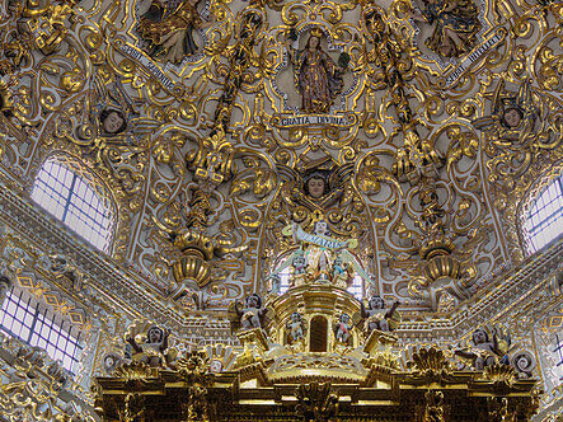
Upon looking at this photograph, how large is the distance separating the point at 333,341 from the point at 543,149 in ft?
34.3

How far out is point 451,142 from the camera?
2492 cm

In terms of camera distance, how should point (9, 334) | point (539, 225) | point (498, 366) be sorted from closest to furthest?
1. point (498, 366)
2. point (9, 334)
3. point (539, 225)

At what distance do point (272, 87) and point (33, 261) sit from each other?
7.90m

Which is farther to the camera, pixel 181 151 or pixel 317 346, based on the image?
pixel 181 151

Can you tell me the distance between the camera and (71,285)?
2128 cm

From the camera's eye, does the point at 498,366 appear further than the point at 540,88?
No

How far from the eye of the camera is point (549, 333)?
68.6 ft

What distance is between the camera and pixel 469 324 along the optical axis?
72.4 ft

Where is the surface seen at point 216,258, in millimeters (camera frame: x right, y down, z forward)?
(-1423, 1059, 24194)

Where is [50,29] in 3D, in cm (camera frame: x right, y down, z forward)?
(-483, -376, 2352)

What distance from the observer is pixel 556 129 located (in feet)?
77.1

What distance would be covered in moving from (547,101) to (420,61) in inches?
129

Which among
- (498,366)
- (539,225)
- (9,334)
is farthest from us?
(539,225)

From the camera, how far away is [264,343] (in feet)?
49.4

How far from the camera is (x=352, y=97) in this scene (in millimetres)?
25886

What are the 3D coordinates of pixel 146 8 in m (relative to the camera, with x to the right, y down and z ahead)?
(-2.99, -4.49, 25.06)

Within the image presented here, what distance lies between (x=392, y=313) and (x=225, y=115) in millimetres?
10005

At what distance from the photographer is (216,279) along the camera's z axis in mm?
23873

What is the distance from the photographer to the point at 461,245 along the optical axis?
78.4 ft

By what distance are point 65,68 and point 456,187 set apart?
8926mm

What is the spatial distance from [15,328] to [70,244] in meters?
2.62

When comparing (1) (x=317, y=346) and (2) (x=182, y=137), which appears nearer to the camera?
(1) (x=317, y=346)
